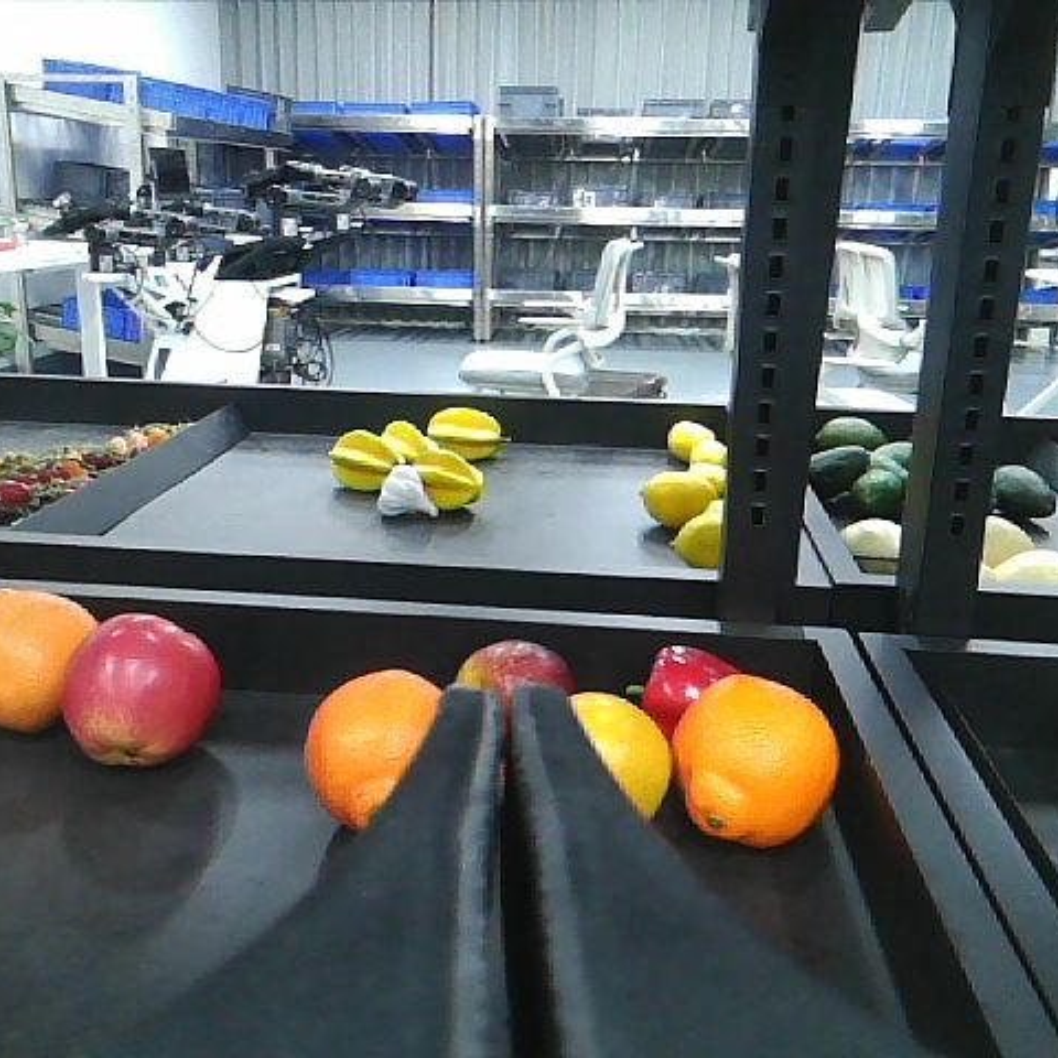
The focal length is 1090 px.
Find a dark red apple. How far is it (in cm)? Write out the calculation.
Position in the image: (142, 688)
Edge pixels: (105, 761), (173, 625)
Apparent size = sqrt((173 - 105)^2 + (761 - 625)^2) = 152 px
True size: about 9.1 cm
Depth = focal length * true size / apparent size = 1090 * 9.1 / 152 = 65.3 cm
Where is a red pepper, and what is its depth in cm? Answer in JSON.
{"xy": [686, 671], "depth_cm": 70.3}
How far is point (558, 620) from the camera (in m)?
0.78
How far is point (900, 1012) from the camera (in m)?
0.51
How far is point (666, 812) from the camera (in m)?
0.66
